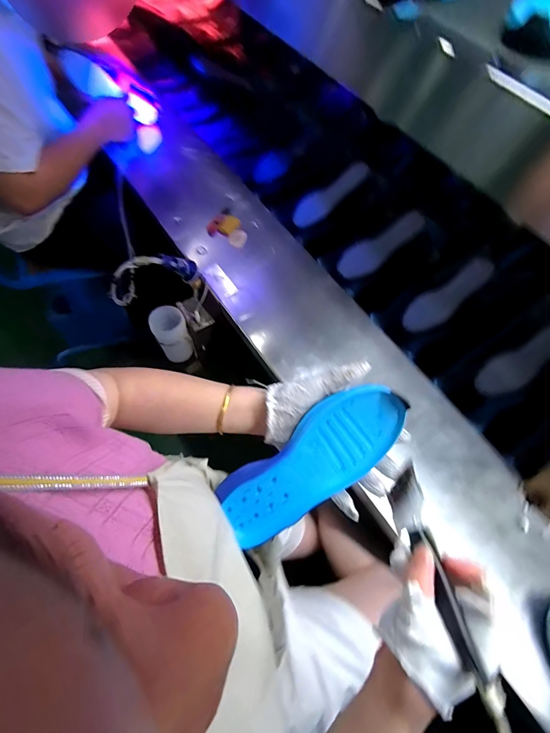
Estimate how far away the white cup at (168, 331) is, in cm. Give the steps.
Opposite edges: (161, 306), (181, 363)
Real span across the line of sight ≈ 13.6 cm
Apparent span = √((181 − 161)² + (363 − 306)²) = 60 px
Focal length ≈ 350 px
Distance = focal length × real span / apparent span = 350 × 13.6 / 60 = 79.3 cm
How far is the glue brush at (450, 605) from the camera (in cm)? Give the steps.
Opposite edges: (400, 474), (495, 714)
Real span across the line of sight ≈ 20.4 cm
Apparent span = √((495 − 400)² + (714 − 474)²) = 258 px
Distance = focal length × real span / apparent span = 350 × 20.4 / 258 = 27.7 cm
